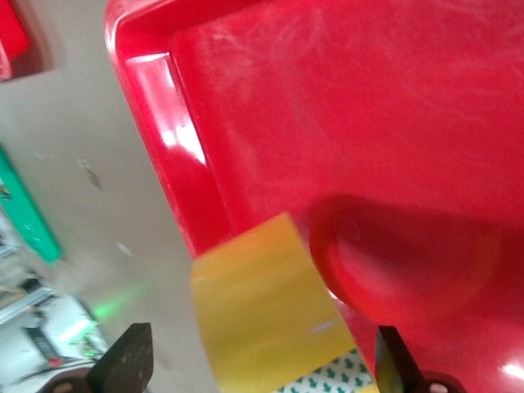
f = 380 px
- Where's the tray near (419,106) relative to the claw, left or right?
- I'm going with right.
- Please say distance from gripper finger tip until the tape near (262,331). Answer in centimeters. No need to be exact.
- Distance is 1 cm.
